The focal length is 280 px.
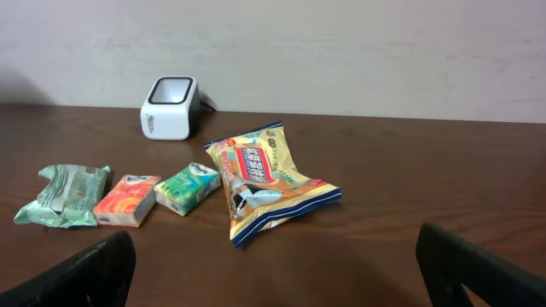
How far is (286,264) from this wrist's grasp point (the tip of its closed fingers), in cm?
20.1

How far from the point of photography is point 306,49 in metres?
0.539

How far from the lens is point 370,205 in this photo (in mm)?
352

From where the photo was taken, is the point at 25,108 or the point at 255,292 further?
the point at 25,108

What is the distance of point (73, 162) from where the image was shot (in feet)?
1.462

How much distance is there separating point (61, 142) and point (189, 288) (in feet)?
1.374

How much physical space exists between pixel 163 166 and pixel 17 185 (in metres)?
0.202

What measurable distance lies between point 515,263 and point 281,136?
0.312m

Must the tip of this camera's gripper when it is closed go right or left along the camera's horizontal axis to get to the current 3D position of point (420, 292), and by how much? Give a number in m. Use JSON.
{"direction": "right", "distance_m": 0.137}

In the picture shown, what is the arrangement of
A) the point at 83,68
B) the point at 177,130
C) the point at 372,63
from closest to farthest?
1. the point at 177,130
2. the point at 372,63
3. the point at 83,68

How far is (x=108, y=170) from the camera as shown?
0.403m

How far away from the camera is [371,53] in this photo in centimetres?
53.0

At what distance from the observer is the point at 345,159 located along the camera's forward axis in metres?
0.449

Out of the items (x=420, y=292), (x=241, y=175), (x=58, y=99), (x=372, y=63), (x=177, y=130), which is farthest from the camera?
(x=58, y=99)

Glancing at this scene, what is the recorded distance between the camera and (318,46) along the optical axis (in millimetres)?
534

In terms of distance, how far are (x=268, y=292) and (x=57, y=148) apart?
0.460 m

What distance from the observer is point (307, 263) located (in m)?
0.279

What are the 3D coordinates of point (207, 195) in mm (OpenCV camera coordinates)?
(-84, 58, 372)

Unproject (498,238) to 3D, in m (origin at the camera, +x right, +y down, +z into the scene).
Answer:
(0.252, 0.095, 0.303)

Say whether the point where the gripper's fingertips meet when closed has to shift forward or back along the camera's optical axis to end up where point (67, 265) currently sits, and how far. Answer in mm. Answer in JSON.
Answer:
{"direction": "back", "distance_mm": 24}

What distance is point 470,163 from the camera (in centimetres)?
43.3

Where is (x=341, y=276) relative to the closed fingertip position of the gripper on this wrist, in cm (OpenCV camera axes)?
(6.9, 8.5, 17.1)

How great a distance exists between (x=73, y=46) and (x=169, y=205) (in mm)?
483

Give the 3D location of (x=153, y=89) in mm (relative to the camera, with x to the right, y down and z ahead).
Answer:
(-221, -119, 524)

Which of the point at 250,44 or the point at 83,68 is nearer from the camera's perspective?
the point at 250,44

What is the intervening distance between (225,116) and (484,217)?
0.473 m
